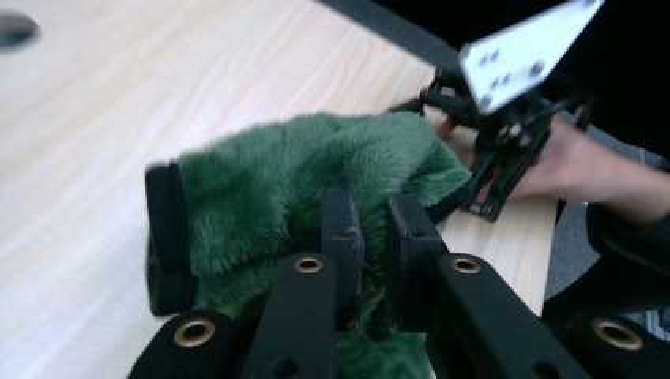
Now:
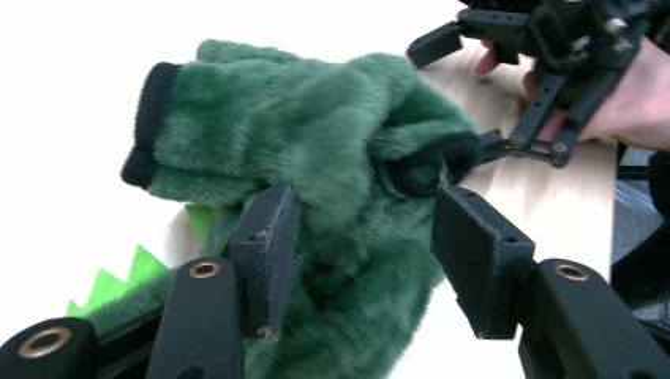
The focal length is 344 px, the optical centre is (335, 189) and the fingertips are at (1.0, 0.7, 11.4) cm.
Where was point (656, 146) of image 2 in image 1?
[585, 199]
